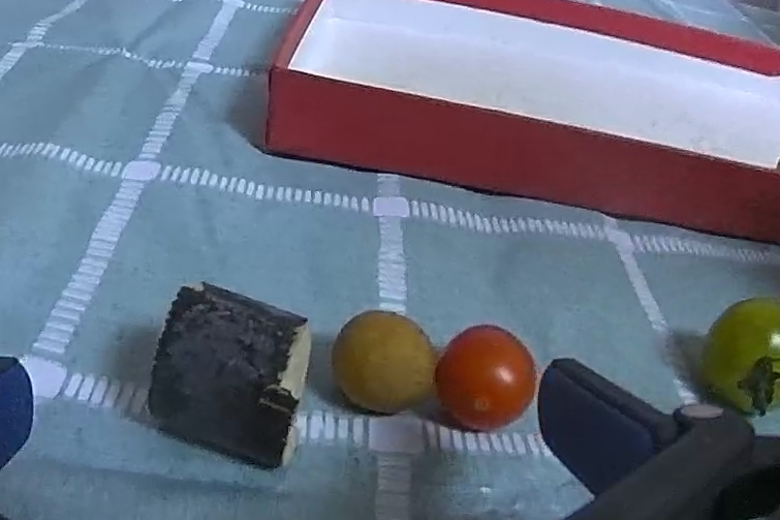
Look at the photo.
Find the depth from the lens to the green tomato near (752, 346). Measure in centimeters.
18.0 centimeters
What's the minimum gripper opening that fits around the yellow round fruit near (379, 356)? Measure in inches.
1.0 inches
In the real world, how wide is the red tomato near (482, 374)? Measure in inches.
1.0 inches
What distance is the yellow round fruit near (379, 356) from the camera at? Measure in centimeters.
17.8 centimeters
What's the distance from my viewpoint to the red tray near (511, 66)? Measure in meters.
0.396 meters
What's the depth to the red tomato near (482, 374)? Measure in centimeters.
17.3 centimeters
